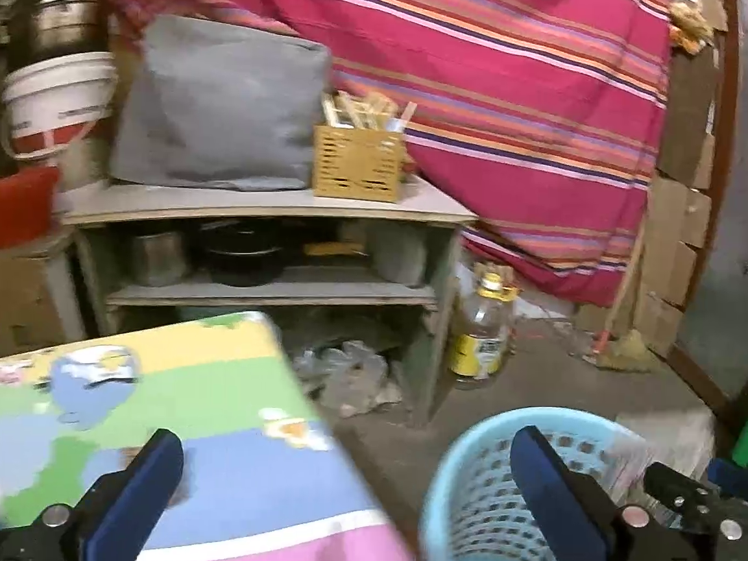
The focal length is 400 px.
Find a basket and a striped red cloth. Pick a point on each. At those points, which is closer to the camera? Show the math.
Basket: pixel (357, 161), depth: about 68.2 cm
Striped red cloth: pixel (523, 29), depth: about 84.8 cm
Comparison: 68.2 < 84.8
Answer: basket
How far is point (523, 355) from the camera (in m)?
1.322
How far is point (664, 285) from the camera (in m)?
1.269
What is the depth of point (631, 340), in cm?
125.9
